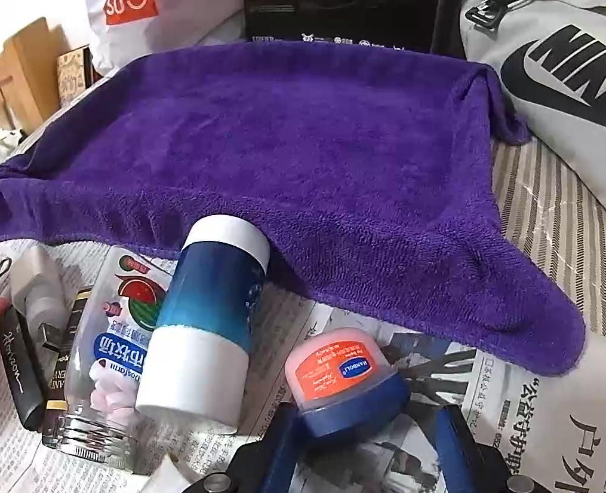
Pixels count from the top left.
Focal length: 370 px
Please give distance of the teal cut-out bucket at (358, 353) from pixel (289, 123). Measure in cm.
Can't see any teal cut-out bucket

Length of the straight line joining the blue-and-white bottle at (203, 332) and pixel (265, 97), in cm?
21.8 centimetres

